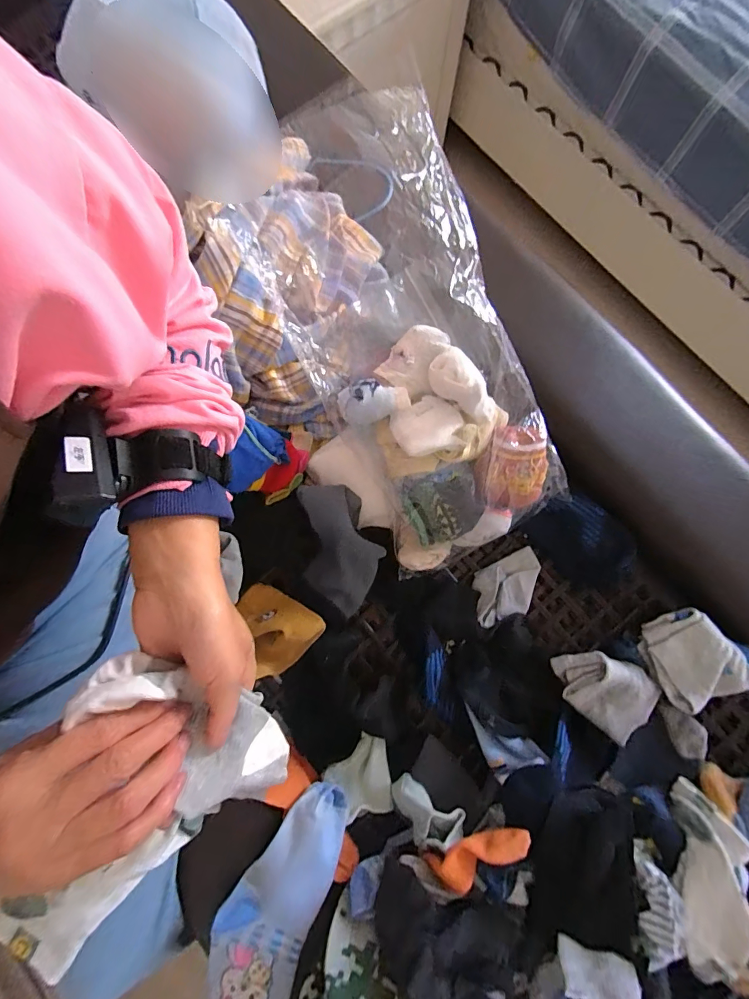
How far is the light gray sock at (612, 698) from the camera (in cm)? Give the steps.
Edge pixels: (555, 657), (641, 727)
Actual size: about 12.6 cm
Size in the image = sqrt((641 - 555)^2 + (727 - 657)^2) = 111 px
Focal length: about 410 px
Distance = focal length * actual size / size in the image = 410 * 12.6 / 111 = 46.5 cm
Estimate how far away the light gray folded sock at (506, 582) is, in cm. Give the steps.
Edge pixels: (476, 602), (540, 572)
Actual size: about 8.5 cm
Size in the image = sqrt((540 - 476)^2 + (602 - 572)^2) = 71 px
Distance = focal length * actual size / size in the image = 410 * 8.5 / 71 = 49.1 cm
